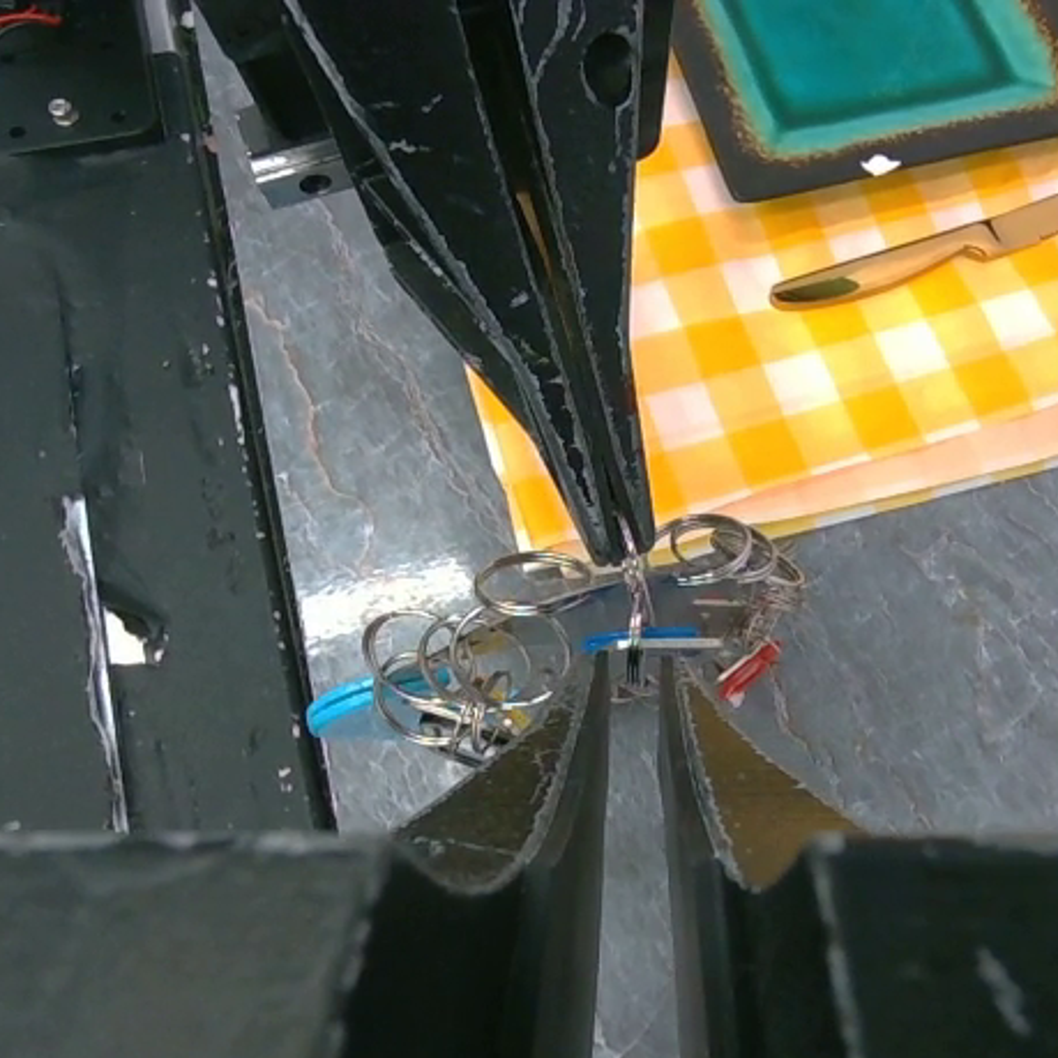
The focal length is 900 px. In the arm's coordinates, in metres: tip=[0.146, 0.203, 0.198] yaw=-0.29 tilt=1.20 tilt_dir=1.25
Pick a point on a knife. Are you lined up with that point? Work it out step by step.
Knife: at (1022, 229)
Spot straight below the gripper: (591, 782)
Offset right in the picture ~ 0.191 m
Offset up in the picture ~ 0.245 m
Picture right, in the arm's axes = (cos(yaw), sin(yaw)) = (cos(-0.29), sin(-0.29)) = (0.958, -0.286)
Picture up, in the arm's axes = (-sin(yaw), cos(yaw)) = (0.286, 0.958)
Move = offset right * picture right + offset up * picture up = 0.191 * (0.958, -0.286) + 0.245 * (0.286, 0.958) = (0.253, 0.180) m
Target = tip + move = (0.146, 0.203) + (0.253, 0.180) = (0.399, 0.383) m
Distance to move = sqrt(0.253**2 + 0.180**2) = 0.310 m
Lined up (within 0.02 m)? 0.310 >= 0.02, so no
